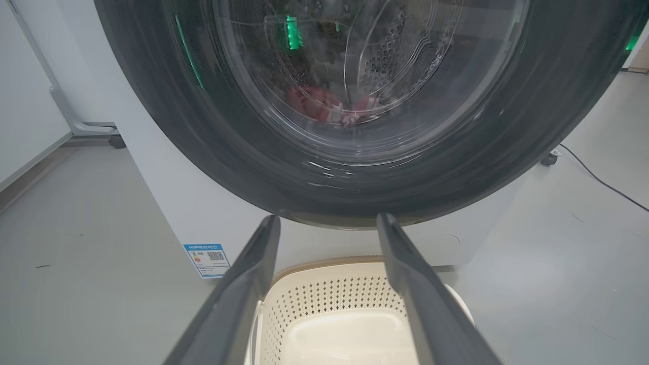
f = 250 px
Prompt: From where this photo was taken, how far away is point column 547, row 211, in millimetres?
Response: About 687 millimetres from the camera.

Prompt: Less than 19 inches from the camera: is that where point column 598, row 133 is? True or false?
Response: false

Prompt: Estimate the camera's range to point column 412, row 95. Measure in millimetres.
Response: Its depth is about 322 millimetres.

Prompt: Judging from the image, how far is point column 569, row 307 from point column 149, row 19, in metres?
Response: About 0.770 metres, straight-line.

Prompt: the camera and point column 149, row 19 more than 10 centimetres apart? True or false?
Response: true

